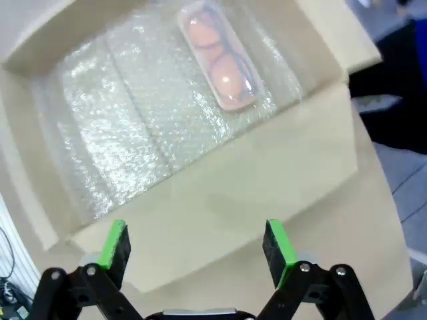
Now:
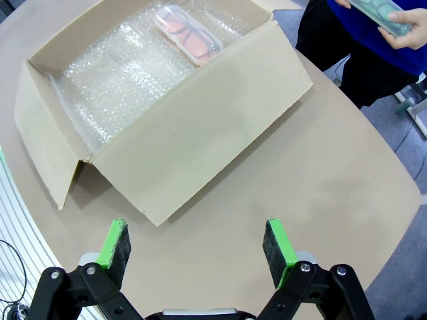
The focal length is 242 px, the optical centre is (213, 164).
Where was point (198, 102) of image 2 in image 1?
[210, 198]
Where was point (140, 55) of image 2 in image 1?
[151, 66]
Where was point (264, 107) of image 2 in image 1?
[291, 201]
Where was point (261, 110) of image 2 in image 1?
[287, 205]
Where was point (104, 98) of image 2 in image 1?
[98, 122]
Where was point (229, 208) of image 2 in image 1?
[221, 283]
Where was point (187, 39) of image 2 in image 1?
[217, 64]
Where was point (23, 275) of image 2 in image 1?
[11, 257]
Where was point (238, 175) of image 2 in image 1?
[239, 254]
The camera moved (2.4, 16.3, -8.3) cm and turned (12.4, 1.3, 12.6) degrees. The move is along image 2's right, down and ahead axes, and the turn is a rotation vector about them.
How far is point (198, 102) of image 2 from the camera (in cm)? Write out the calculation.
Same point in image 1: (210, 198)
Lens distortion: small
With the camera's turn undone = (210, 198) rotated by (-12.4, -1.3, -12.6) degrees = (218, 254)
Shift in y = 254 − 102 = 152 px
Pixels from centre = 254 − 164 = 90 px
Depth = (focal length × move down − pixels from centre × move ahead) ÷ shift = (242 × 16.3 − 90 × (-8.3)) ÷ 152 = (3944.6 − (-747)) ÷ 152 = 4691.6 ÷ 152 = 30.9 cm
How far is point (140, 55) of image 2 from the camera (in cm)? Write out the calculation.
Same point in image 1: (151, 66)
Lens distortion: too large to triangulate
Depth by eye ≈ 41.1 cm
